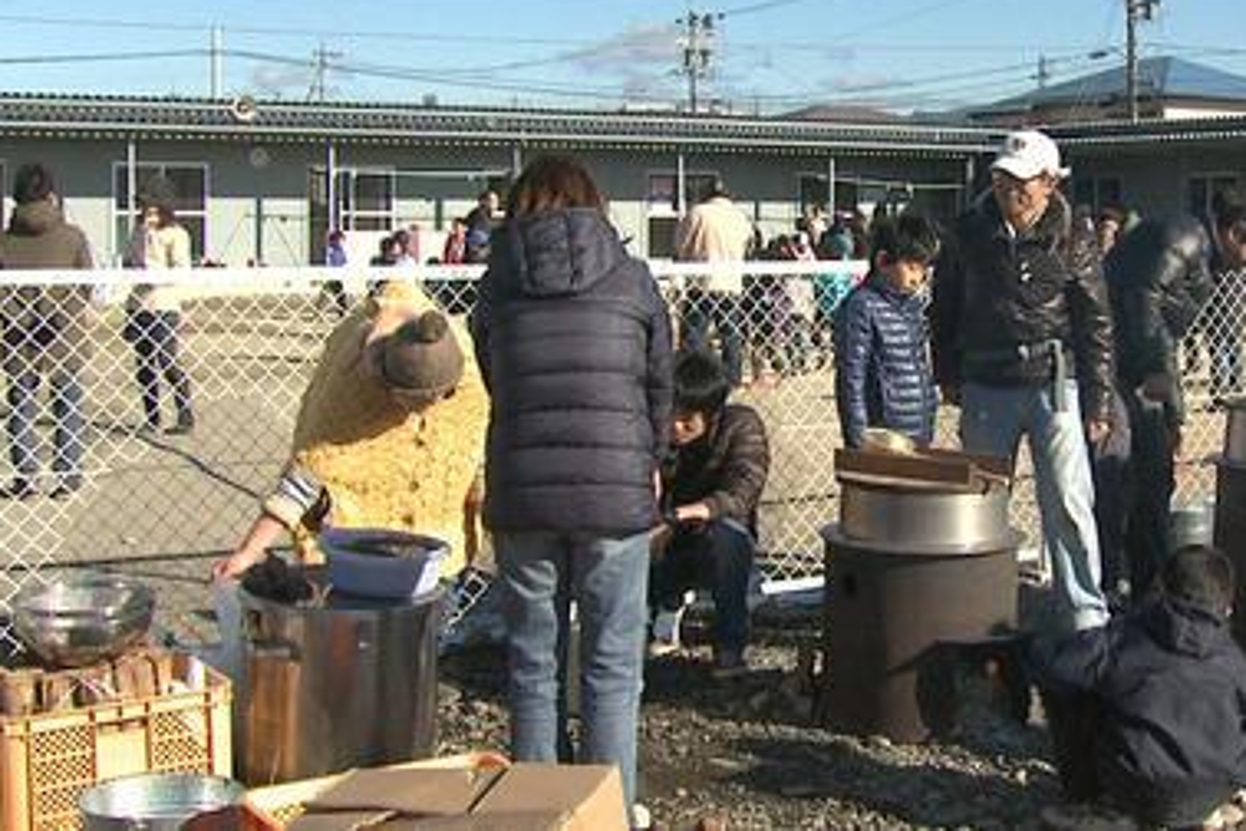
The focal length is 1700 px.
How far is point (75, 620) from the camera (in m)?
3.980
